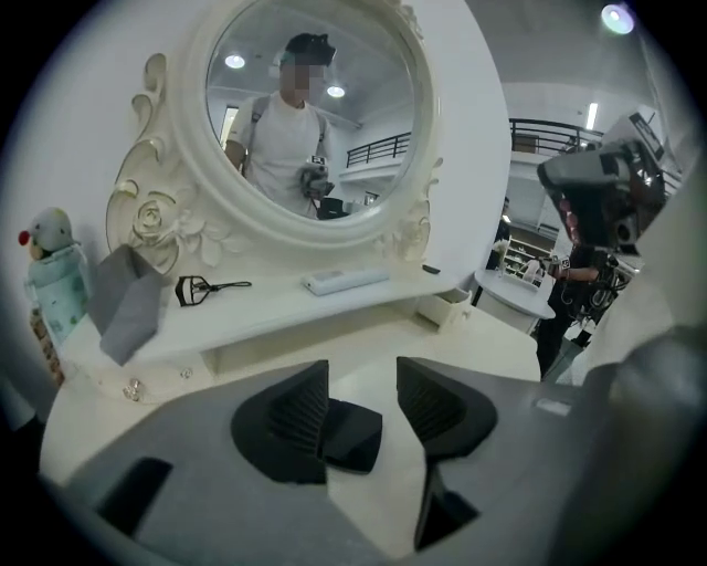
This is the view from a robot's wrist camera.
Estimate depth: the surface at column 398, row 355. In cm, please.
27.3

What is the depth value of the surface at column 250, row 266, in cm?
23.0

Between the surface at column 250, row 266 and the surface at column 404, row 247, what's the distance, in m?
0.353

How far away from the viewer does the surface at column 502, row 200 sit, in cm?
114.1

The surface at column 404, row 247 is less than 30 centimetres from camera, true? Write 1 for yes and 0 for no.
0

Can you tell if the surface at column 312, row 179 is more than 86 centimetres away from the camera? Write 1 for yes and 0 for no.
0

